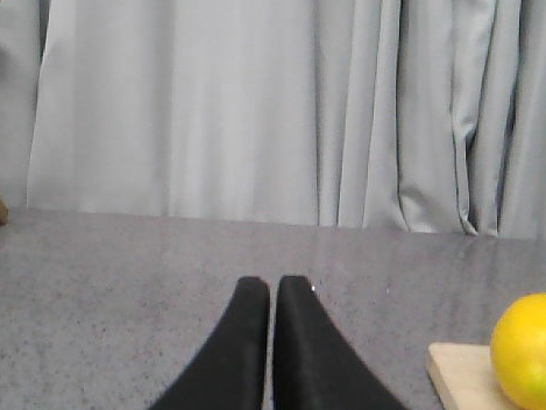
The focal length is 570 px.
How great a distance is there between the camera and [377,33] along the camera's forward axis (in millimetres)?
672

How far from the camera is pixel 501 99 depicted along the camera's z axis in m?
0.688

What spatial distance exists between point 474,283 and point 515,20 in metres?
0.316

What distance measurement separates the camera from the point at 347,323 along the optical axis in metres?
0.489

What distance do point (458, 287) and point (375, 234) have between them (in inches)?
6.42

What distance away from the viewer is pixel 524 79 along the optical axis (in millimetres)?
698

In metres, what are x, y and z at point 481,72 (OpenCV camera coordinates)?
(0.250, -0.158, 0.679)

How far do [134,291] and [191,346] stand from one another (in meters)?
0.110

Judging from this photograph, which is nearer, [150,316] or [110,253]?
[150,316]

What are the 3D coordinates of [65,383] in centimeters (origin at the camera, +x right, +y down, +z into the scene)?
(-13.3, 11.3, 38.3)

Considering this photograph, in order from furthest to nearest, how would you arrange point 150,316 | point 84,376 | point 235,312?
point 150,316 > point 84,376 > point 235,312

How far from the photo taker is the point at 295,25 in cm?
68.2

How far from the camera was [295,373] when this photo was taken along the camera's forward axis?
0.086 meters

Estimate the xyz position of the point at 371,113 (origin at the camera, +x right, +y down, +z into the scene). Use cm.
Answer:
(12.3, -11.3, 70.3)

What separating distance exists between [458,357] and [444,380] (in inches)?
1.21

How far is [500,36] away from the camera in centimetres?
66.8

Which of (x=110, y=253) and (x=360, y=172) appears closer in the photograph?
(x=110, y=253)

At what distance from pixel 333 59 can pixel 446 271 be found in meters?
0.291

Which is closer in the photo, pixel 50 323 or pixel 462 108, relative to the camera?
pixel 50 323

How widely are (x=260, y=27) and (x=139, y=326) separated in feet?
1.292

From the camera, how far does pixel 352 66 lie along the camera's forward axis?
27.01 inches

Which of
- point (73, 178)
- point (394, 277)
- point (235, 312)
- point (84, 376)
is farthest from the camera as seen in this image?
point (73, 178)

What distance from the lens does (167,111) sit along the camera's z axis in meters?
0.726
